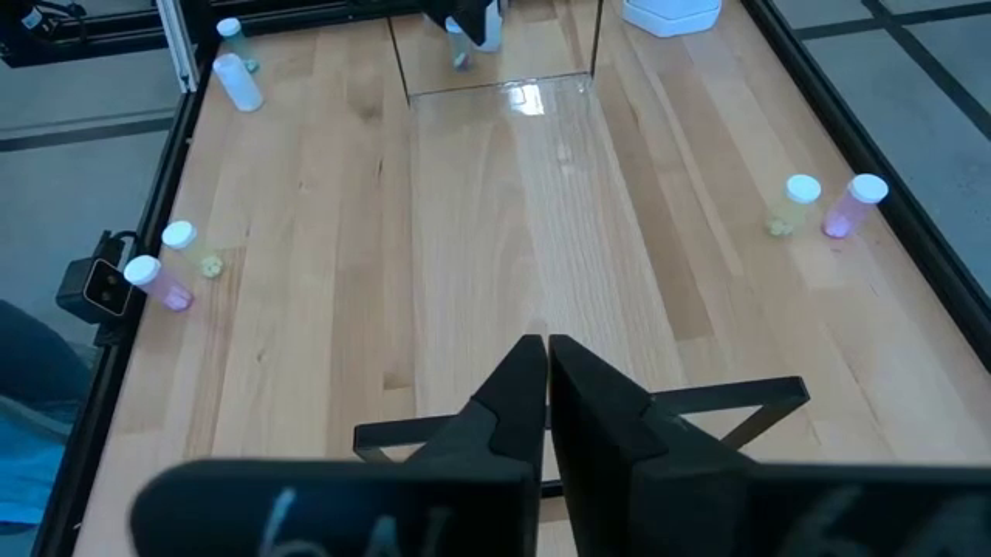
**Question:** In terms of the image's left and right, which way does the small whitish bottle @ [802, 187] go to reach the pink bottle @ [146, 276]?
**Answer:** left

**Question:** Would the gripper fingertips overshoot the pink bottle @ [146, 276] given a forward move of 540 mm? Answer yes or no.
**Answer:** yes

